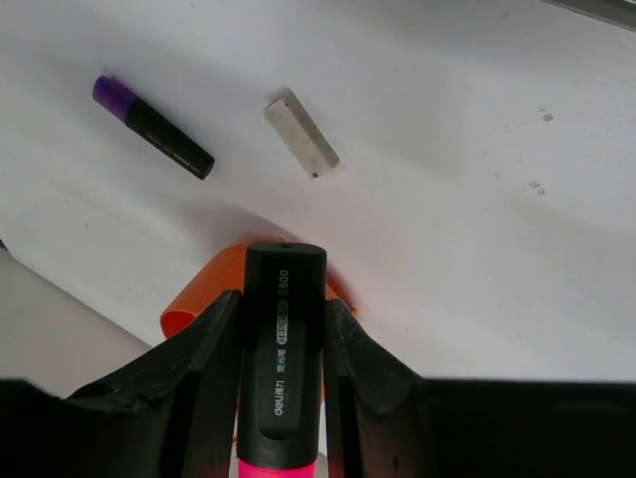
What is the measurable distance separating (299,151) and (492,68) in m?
0.123

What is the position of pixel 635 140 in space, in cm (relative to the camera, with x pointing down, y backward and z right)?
(-4.3, -21.0, 13.8)

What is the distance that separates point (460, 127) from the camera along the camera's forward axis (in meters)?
0.247

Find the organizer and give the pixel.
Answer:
(200, 296)

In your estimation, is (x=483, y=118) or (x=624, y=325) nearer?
(x=483, y=118)

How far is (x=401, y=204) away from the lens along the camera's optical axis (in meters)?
0.302

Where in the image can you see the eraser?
(302, 132)

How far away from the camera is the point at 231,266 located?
0.370m

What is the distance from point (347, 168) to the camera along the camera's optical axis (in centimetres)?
30.4

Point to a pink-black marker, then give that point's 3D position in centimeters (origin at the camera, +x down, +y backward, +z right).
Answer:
(279, 369), at (3.9, -14.3, -1.2)

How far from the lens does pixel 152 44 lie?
0.314 m

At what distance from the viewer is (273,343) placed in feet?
0.464

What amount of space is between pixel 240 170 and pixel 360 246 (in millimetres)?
106

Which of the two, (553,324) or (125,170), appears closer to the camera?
(553,324)

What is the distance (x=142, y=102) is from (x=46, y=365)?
606 millimetres

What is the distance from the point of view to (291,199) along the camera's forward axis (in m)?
0.352

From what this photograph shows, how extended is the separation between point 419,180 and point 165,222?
28.7cm

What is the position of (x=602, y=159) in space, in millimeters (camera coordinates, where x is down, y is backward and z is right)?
(-36, -223, 131)

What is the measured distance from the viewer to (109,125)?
40.4 centimetres

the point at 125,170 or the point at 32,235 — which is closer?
the point at 125,170
